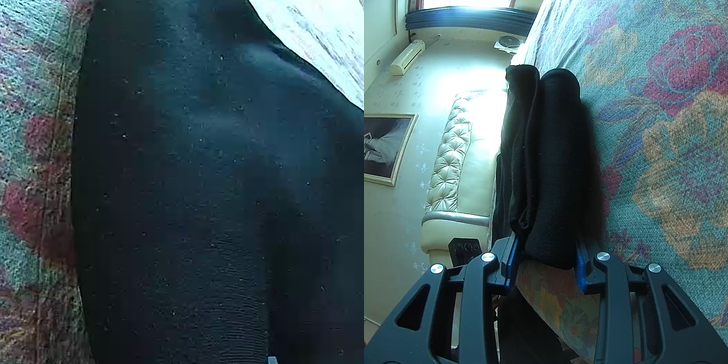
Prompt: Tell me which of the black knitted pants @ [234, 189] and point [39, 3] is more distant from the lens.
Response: Point [39, 3]

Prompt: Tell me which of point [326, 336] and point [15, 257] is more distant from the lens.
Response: Point [326, 336]

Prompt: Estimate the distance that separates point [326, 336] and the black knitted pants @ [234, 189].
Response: Around 78 mm

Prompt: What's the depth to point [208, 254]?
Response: Around 100 mm

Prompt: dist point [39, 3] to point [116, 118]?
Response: Around 86 mm

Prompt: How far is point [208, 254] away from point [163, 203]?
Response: Around 17 mm

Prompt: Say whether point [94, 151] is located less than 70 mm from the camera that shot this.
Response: No

